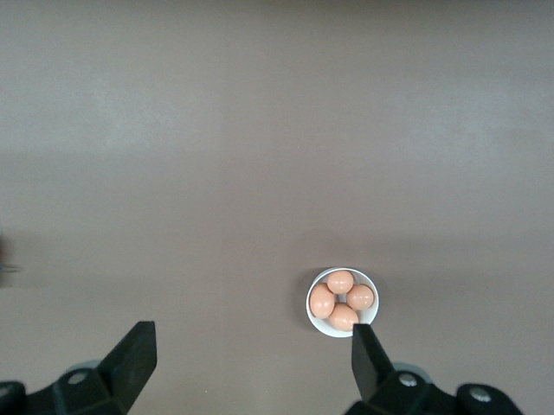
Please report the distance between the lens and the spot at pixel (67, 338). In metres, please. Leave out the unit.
0.588
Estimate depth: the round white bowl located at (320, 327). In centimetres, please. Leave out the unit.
55.0
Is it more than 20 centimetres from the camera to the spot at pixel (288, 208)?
Yep.
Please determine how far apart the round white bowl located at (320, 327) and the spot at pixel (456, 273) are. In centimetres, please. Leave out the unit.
26.1
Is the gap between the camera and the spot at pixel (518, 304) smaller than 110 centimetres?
Yep.
